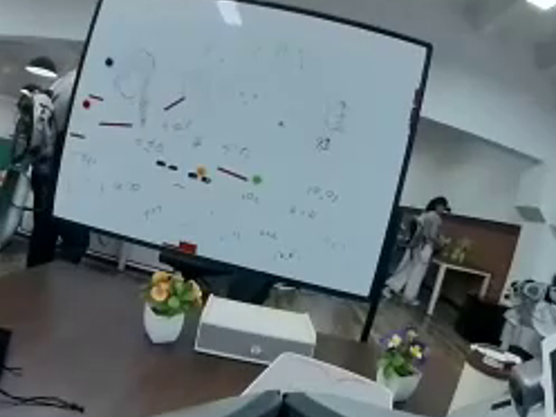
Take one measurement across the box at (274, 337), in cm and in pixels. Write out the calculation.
Actual size ~ 23.5 cm
Opposite edges: (201, 323), (316, 345)
Size in pixels = sqrt((316 - 201)**2 + (345 - 323)**2) = 117 px
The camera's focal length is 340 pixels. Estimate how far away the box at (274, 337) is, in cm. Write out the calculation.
Distance from the camera = focal length * actual size / size in pixels = 340 * 23.5 / 117 = 68.3 cm
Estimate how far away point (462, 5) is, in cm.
289.9
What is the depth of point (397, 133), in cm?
101.7
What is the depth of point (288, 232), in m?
1.07
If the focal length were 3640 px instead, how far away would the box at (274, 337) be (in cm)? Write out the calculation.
Distance from the camera = focal length * actual size / size in pixels = 3640 * 23.5 / 117 = 731.1 cm
